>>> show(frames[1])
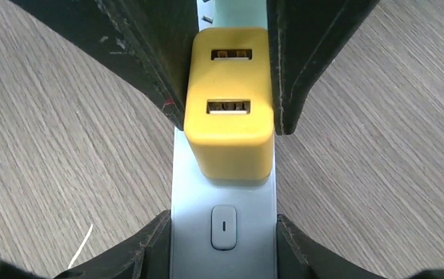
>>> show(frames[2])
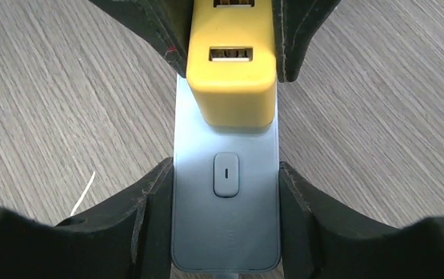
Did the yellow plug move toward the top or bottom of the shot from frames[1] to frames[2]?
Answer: Top.
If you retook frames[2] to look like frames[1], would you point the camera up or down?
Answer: Up.
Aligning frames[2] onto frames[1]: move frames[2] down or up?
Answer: Down.
